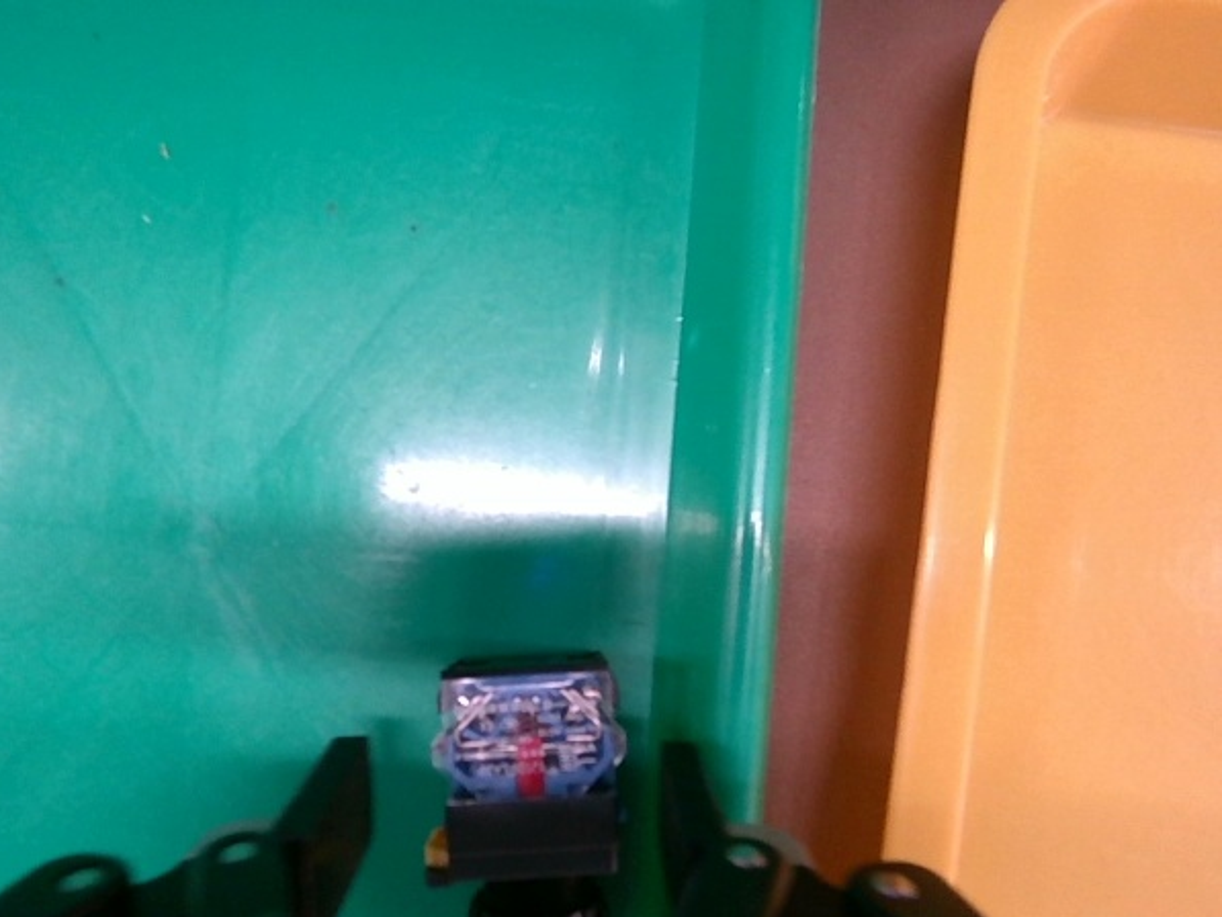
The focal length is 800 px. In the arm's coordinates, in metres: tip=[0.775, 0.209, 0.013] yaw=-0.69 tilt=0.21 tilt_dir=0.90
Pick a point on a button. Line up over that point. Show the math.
Button: at (527, 748)
Going straight down, the gripper lands at: (520, 782)
Gap right in the picture ~ 0.002 m
Gap up in the picture ~ 0.010 m
Picture right, in the arm's axes = (cos(yaw), sin(yaw)) = (cos(-0.69), sin(-0.69)) = (0.771, -0.637)
Picture up, in the arm's axes = (-sin(yaw), cos(yaw)) = (0.637, 0.771)
Move = gap right * picture right + gap up * picture up = 0.002 * (0.771, -0.637) + 0.010 * (0.637, 0.771) = (0.008, 0.006) m
Goal = tip + move = (0.775, 0.209) + (0.008, 0.006) = (0.783, 0.215) m
Distance to move = sqrt(0.008**2 + 0.006**2) = 0.010 m
Already lined up (within 0.02 m)? 0.010 < 0.02, so yes
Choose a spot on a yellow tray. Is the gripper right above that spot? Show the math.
Yellow tray: at (1079, 514)
Going straight down, the gripper lands at: (520, 782)
Gap right in the picture ~ 0.128 m
Gap up in the picture ~ 0.055 m
Picture right, in the arm's axes = (cos(yaw), sin(yaw)) = (cos(-0.69), sin(-0.69)) = (0.771, -0.637)
Picture up, in the arm's axes = (-sin(yaw), cos(yaw)) = (0.637, 0.771)
Move = gap right * picture right + gap up * picture up = 0.128 * (0.771, -0.637) + 0.055 * (0.637, 0.771) = (0.134, -0.039) m
Goal = tip + move = (0.775, 0.209) + (0.134, -0.039) = (0.909, 0.170) m
Distance to move = sqrt(0.134**2 + (-0.039)**2) = 0.140 m
Lined up (within 0.02 m)? 0.140 >= 0.02, so no
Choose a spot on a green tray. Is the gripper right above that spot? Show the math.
Green tray: at (220, 410)
Going straight down, the gripper lands at: (520, 782)
Gap right in the picture ~ -0.070 m
Gap up in the picture ~ 0.081 m
Picture right, in the arm's axes = (cos(yaw), sin(yaw)) = (cos(-0.69), sin(-0.69)) = (0.771, -0.637)
Picture up, in the arm's axes = (-sin(yaw), cos(yaw)) = (0.637, 0.771)
Move = gap right * picture right + gap up * picture up = -0.070 * (0.771, -0.637) + 0.081 * (0.637, 0.771) = (-0.002, 0.107) m
Goal = tip + move = (0.775, 0.209) + (-0.002, 0.107) = (0.773, 0.316) m
Distance to move = sqrt((-0.002)**2 + 0.107**2) = 0.107 m
Lined up (within 0.02 m)? 0.107 >= 0.02, so no
